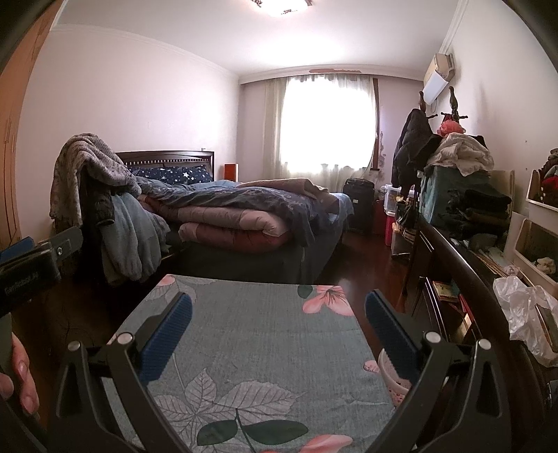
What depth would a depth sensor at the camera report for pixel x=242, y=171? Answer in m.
Around 3.76 m.

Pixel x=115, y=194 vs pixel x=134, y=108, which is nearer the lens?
Pixel x=115, y=194, by the look of it.

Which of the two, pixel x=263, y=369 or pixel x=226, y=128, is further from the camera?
That would be pixel x=226, y=128.

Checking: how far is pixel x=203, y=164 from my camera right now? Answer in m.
Roughly 2.99 m.

